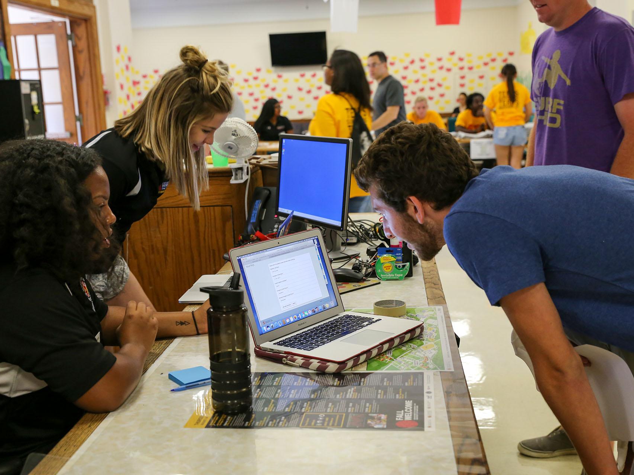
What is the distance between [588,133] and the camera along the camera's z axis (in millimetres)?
2164

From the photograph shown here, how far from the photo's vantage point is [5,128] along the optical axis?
4107 millimetres

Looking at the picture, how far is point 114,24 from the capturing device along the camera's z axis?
622 cm

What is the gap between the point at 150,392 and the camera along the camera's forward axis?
4.19ft

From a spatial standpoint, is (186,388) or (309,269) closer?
(186,388)

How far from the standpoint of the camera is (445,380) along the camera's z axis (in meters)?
1.26

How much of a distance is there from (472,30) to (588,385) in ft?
31.0

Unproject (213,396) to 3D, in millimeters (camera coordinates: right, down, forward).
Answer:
(-200, 305, 1180)

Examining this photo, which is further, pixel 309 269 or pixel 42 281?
pixel 309 269

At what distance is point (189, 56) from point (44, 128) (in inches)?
108

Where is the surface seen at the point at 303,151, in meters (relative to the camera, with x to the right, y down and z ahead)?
(-0.05, -0.34, 2.44)

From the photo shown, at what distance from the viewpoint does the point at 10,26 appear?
17.2ft

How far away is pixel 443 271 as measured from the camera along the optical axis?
4586 millimetres

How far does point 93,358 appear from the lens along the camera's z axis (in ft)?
3.77

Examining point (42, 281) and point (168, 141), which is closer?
point (42, 281)

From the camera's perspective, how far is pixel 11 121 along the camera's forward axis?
4.11m

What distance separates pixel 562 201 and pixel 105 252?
1005 millimetres

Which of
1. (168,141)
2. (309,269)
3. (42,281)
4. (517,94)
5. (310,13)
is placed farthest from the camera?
(310,13)

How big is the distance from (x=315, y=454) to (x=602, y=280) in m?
0.68

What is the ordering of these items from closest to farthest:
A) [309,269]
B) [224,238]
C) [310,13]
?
1. [309,269]
2. [224,238]
3. [310,13]

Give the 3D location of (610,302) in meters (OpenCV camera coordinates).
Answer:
(0.61, 0.14, 1.29)

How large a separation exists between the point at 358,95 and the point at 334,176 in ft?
5.14

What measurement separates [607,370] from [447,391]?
415 mm
